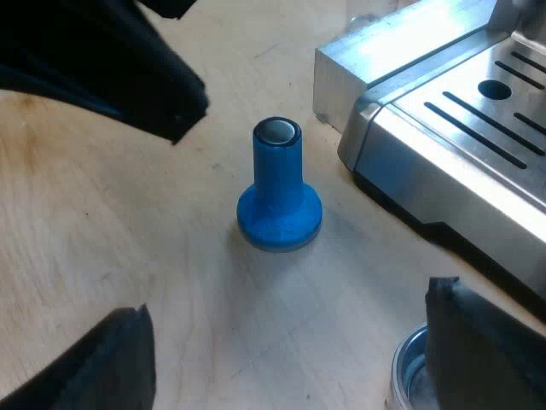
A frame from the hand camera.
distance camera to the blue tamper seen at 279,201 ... 0.28 m
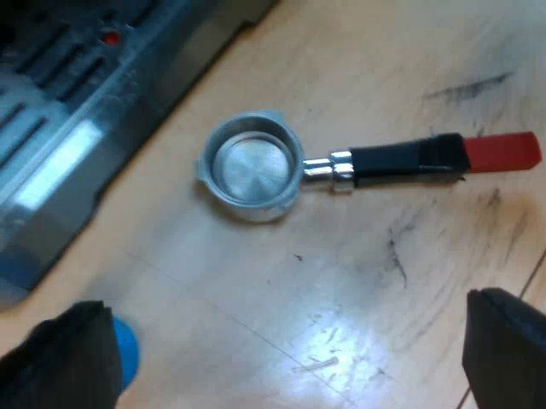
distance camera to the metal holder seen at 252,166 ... 0.32 m
